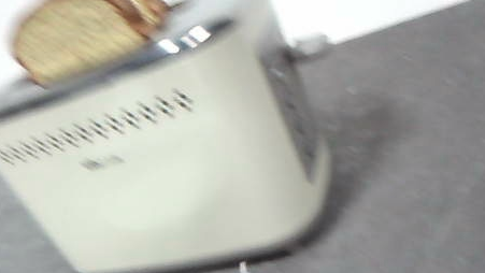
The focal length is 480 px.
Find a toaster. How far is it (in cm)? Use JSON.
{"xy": [180, 155], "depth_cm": 33.1}
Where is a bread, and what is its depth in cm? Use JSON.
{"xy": [90, 25], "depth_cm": 32.0}
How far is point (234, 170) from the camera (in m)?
0.33
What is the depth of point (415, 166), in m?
0.41
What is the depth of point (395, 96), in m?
0.53
